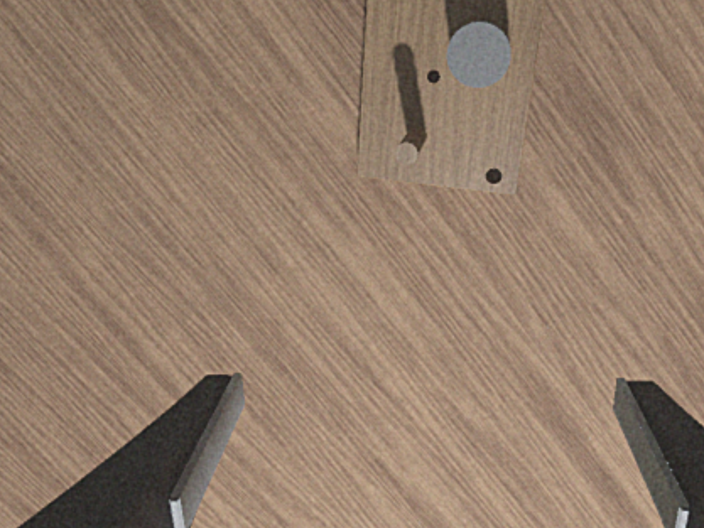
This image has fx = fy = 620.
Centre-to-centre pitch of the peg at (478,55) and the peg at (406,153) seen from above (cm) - 6.1 cm
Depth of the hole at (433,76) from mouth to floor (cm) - 0.9 cm
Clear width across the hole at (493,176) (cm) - 1.0 cm
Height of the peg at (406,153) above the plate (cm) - 4.5 cm
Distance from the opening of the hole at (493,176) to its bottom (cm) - 0.8 cm
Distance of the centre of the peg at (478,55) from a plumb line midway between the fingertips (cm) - 3.2 cm
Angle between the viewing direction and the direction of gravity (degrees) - 27°
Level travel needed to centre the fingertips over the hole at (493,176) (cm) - 4.2 cm
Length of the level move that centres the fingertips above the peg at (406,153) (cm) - 4.1 cm
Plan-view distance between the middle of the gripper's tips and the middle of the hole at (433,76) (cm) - 3.3 cm
